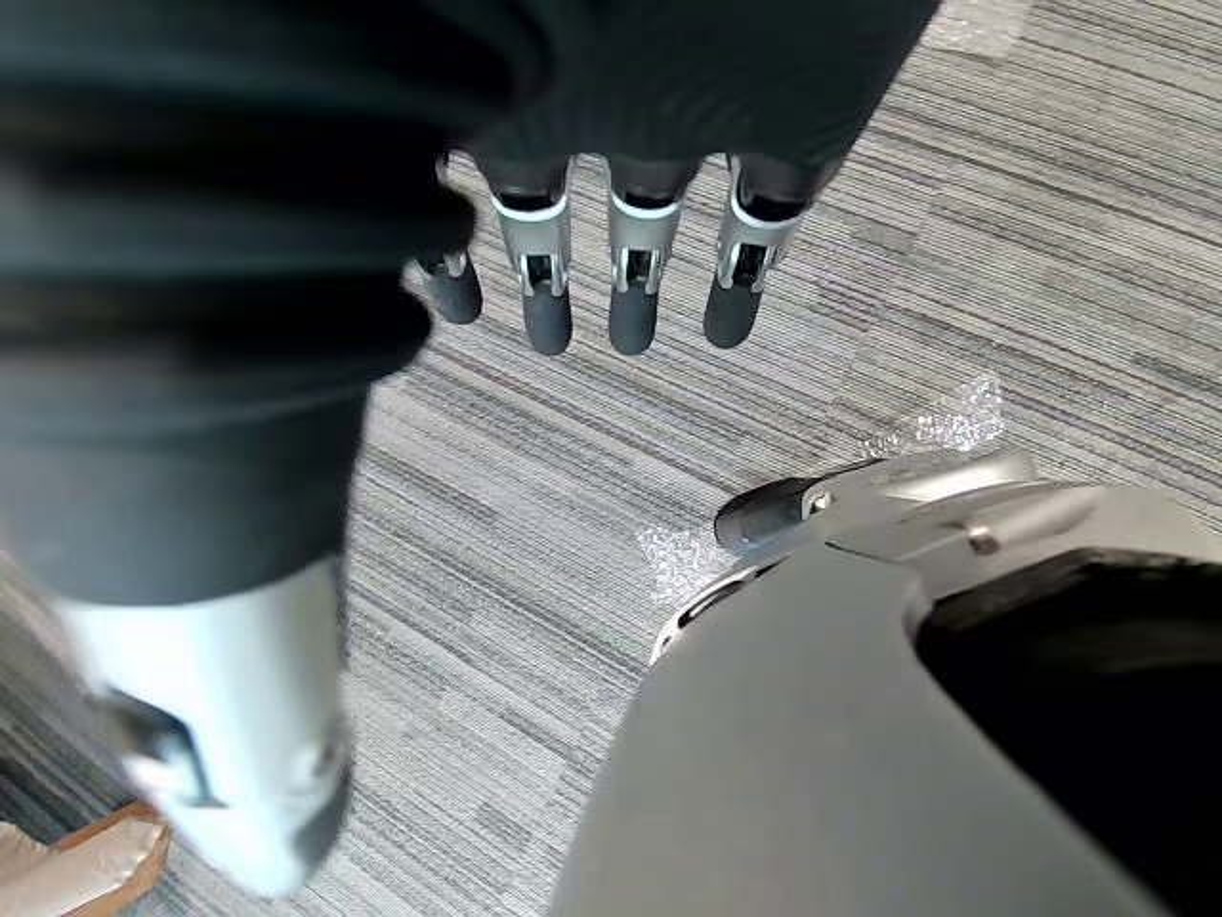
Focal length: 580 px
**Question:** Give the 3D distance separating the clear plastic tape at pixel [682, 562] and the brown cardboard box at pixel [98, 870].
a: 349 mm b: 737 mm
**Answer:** b: 737 mm

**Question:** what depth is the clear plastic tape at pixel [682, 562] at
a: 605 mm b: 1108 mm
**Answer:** a: 605 mm

